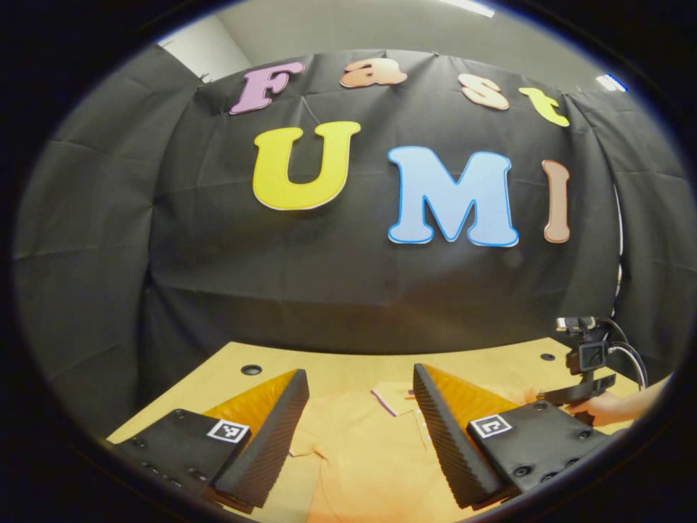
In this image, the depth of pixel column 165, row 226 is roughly 26.4 inches.
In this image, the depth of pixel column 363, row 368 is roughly 21.6 inches.
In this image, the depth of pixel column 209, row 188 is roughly 26.1 inches.
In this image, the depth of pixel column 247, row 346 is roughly 25.1 inches.
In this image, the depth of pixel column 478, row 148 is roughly 23.7 inches.
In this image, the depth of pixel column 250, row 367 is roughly 20.3 inches.
